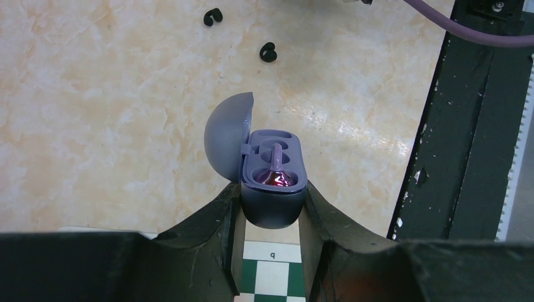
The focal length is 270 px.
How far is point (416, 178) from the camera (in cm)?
34.0
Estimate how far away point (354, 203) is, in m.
0.33
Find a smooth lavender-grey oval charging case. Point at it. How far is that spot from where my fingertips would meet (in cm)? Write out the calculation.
Where the fingertips would meet: at (271, 186), depth ≈ 14.9 cm
Smooth lavender-grey oval charging case: at (238, 149), depth ≈ 10.4 cm
Forward = object depth - fingertip depth = 10.4 - 14.9 = -4.5 cm
Right of the fingertips ≈ -1.3 cm
Down from the fingertips ≈ -2.0 cm
Distance = sqrt(forward^2 + right^2 + down^2) = sqrt((-4.5)^2 + (-1.3)^2 + (-2.0)^2) = 5.1 cm
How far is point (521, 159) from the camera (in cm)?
34.1
